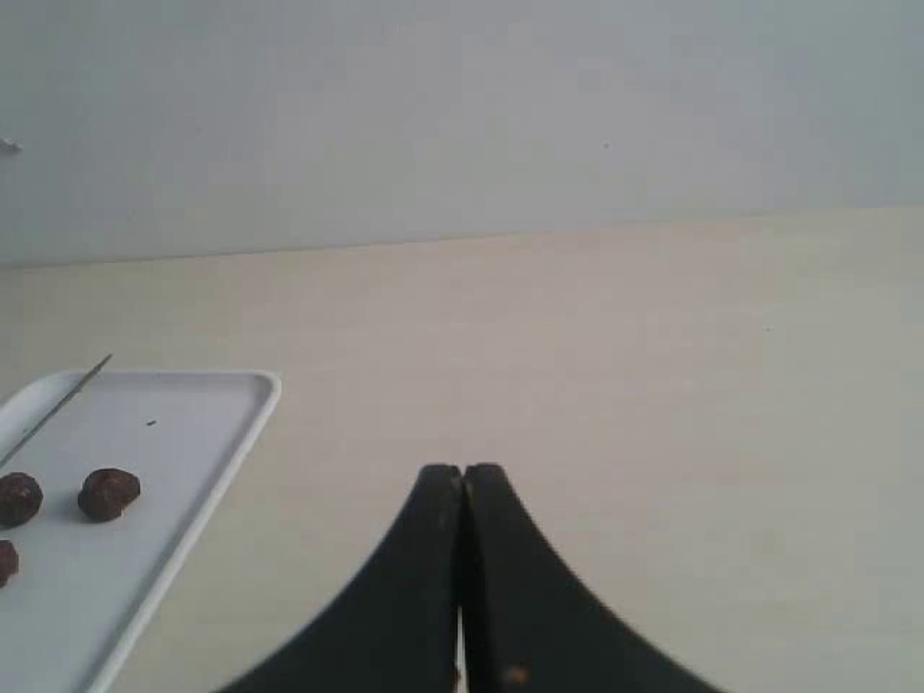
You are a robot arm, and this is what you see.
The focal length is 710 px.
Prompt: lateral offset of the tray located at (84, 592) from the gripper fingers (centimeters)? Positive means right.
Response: -18.3

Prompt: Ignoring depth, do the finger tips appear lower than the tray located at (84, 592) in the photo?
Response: no

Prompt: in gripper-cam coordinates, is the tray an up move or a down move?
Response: down

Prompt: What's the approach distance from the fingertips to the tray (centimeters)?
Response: 18.6

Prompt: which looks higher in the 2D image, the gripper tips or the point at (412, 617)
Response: the gripper tips

